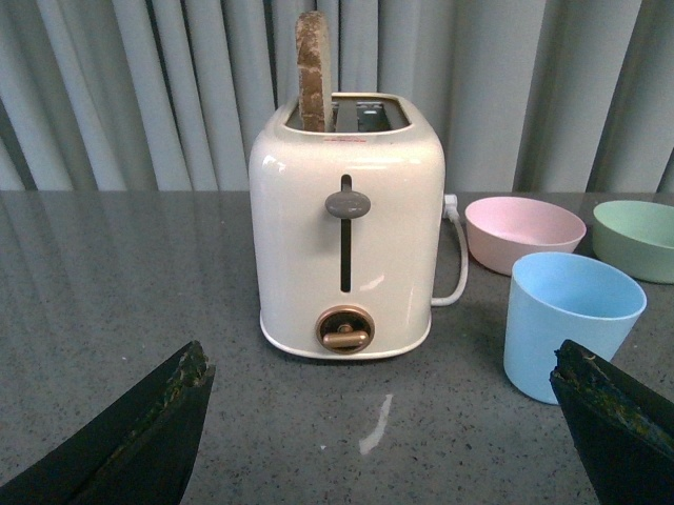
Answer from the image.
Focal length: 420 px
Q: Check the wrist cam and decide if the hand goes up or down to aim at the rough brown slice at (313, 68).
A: up
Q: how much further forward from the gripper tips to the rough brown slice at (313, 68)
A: 234 mm
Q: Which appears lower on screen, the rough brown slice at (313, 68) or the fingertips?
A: the fingertips
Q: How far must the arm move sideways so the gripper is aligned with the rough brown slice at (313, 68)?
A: left 24 mm
